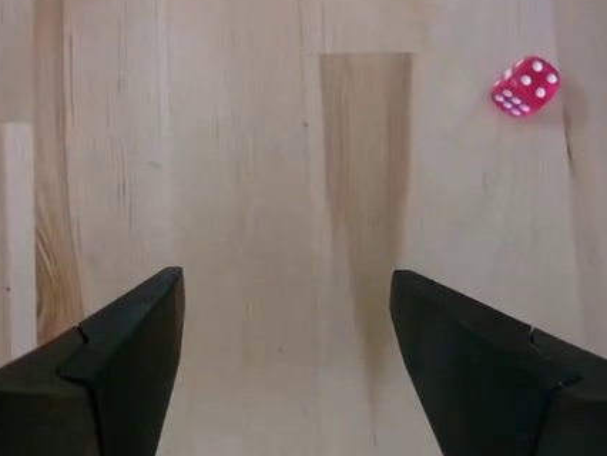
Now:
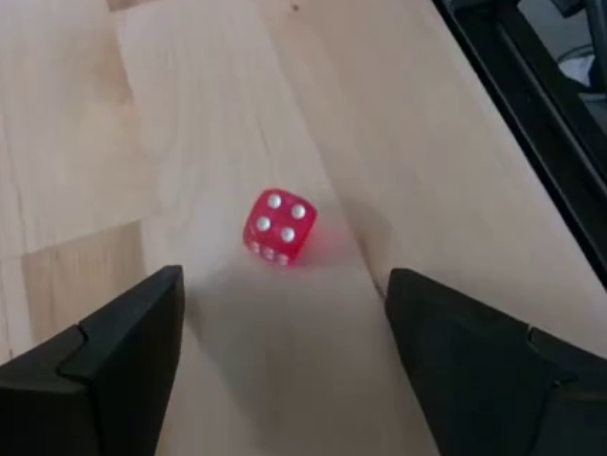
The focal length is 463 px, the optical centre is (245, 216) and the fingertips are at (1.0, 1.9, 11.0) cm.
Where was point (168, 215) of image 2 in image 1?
[436, 56]
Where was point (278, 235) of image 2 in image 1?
[533, 91]
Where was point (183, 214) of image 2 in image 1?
[447, 57]
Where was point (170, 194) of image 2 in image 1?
[440, 38]
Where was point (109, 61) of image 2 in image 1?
out of view
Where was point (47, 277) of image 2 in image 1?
[338, 79]
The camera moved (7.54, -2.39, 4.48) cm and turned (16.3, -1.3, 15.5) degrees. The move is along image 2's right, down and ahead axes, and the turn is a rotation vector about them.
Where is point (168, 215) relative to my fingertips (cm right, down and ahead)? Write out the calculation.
Same point in image 1: (436, 56)
Lens distortion: small
Corrected for the turn = (436, 56) rotated by (-16.3, 1.3, -15.5) degrees = (405, 148)
Shift in x = 405 − 168 = 237 px
Pixels from centre = 405 − 245 = 160 px
Depth = (focal length × move right − pixels from centre × move ahead) ÷ shift = (463 × 7.54 − 160 × 4.48) ÷ 237 = (3491.02 − 716.8) ÷ 237 = 2774.22 ÷ 237 = 11.7 cm
Right of the camera = (x − centre x) × depth ÷ focal length = (168 − 245) × 11.7 ÷ 463 = -1.9 cm
Down from the camera = (y − centre y) × depth ÷ focal length = (215 − 216) × 11.7 ÷ 463 = 0.0 cm
Offset = (right, down, depth) − fingertips = (-1.9, 0.0, 11.7) − (1.0, 1.9, 11.0) = (-2.9, -1.9, 0.7) cm
Between the fingers? maybe
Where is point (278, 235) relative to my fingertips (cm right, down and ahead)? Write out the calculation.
Same point in image 1: (533, 91)
Lens distortion: small
Corrected for the turn = (533, 91) rotated by (-16.3, 1.3, -15.5) degrees = (506, 153)
Shift in x = 506 − 278 = 228 px
Pixels from centre = 506 − 245 = 261 px
Depth = (focal length × move right − pixels from centre × move ahead) ÷ shift = (463 × 7.54 − 261 × 4.48) ÷ 228 = (3491.02 − 1169.28) ÷ 228 = 2321.74 ÷ 228 = 10.2 cm
Right of the camera = (x − centre x) × depth ÷ focal length = (278 − 245) × 10.2 ÷ 463 = 0.7 cm
Down from the camera = (y − centre y) × depth ÷ focal length = (235 − 216) × 10.2 ÷ 463 = 0.4 cm
Offset = (right, down, depth) − fingertips = (0.7, 0.4, 10.2) − (1.0, 1.9, 11.0) = (-0.3, -1.5, -0.8) cm
Between the fingers? maybe
